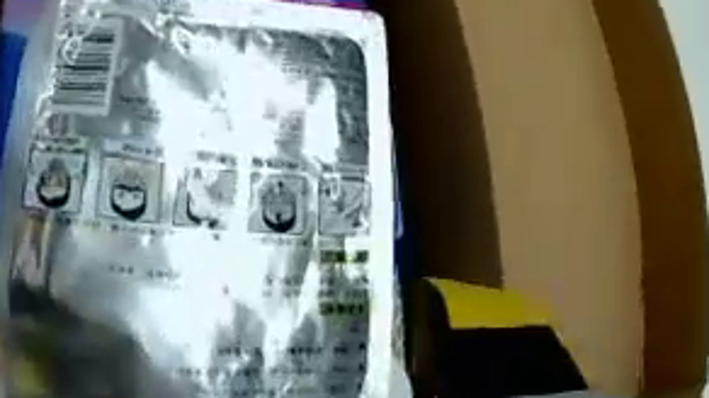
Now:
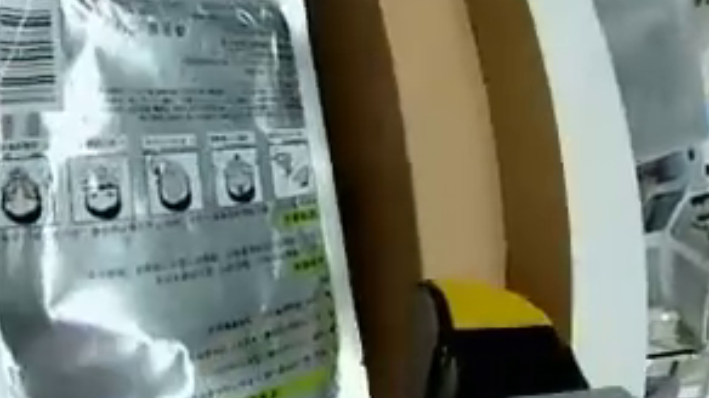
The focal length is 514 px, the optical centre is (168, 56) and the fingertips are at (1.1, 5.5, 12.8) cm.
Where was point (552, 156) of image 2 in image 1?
[687, 145]
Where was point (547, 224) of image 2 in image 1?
[686, 222]
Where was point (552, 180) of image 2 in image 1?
[688, 169]
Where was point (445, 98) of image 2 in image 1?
[549, 79]
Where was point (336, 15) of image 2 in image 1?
[417, 2]
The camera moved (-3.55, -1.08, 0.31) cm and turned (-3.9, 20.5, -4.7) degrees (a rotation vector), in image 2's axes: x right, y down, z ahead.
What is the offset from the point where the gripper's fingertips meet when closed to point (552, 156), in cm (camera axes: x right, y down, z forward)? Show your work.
Match in image 1: (687, 145)
Lens distortion: too large to triangulate
Depth by eye ~ 22.1 cm
Right of the camera ~ 21.1 cm
Down from the camera ~ 5.5 cm
From the fingertips = (right, down, depth) - fingertips = (21.1, 5.5, 22.1) - (1.1, 5.5, 12.8) = (20.0, 0.0, 9.3) cm
Between the fingers? no
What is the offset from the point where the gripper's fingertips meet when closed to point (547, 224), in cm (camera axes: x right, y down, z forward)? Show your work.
Match in image 1: (686, 222)
Lens distortion: too large to triangulate
Depth by eye ~ 21.2 cm
Right of the camera ~ 20.6 cm
Down from the camera ~ 9.1 cm
From the fingertips = (right, down, depth) - fingertips = (20.6, 9.1, 21.2) - (1.1, 5.5, 12.8) = (19.5, 3.6, 8.4) cm
Between the fingers? no
